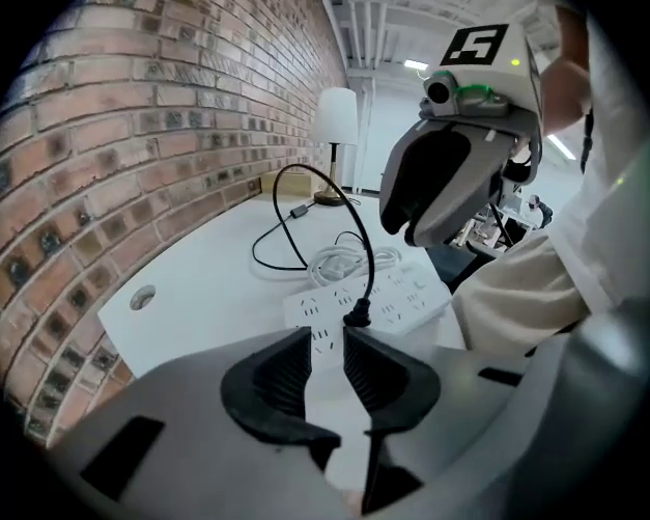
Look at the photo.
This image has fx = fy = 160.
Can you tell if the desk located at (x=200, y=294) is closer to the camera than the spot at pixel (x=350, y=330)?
No.
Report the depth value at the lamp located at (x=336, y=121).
369 mm.
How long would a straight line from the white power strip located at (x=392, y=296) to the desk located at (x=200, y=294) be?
284 mm.
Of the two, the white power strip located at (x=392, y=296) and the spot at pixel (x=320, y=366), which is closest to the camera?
The spot at pixel (x=320, y=366).
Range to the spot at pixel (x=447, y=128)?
80 mm.
